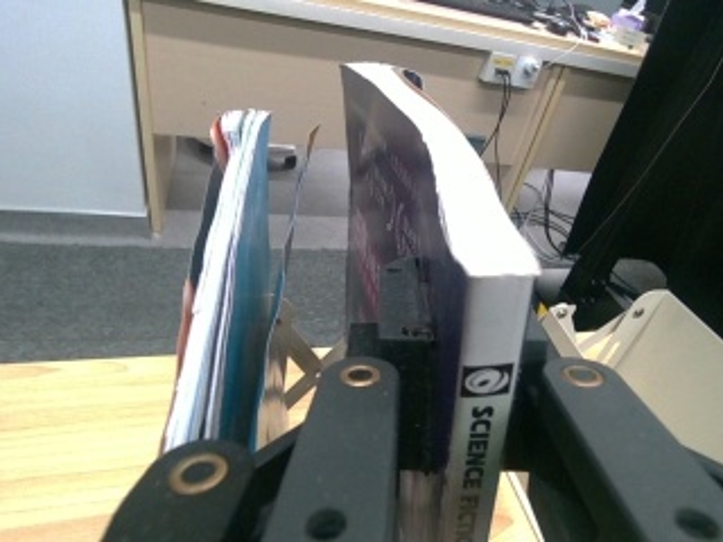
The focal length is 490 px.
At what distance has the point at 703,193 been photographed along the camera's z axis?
138.0 centimetres

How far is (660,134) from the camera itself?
1290mm

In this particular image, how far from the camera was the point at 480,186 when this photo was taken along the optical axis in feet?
0.250

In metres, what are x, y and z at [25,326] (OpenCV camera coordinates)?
(-0.805, 0.133, 1.220)

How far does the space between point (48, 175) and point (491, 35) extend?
4.198ft

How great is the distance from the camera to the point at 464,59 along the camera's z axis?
1386mm

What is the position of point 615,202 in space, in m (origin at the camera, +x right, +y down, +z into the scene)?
(0.771, -0.209, 1.437)

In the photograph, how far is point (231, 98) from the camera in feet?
4.427

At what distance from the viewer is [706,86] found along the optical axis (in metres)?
1.189

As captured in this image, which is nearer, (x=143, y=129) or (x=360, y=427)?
(x=360, y=427)

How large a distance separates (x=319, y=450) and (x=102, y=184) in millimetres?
1570

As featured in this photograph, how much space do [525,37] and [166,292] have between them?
4.092ft

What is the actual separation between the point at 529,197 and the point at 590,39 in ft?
2.151

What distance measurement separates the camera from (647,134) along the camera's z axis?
1313mm

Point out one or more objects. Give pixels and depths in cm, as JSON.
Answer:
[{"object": "thin blue-edged book", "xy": [231, 294], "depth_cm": 10.8}]

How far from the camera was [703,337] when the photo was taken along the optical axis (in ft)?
1.060

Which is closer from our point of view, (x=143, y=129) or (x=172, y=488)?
(x=172, y=488)
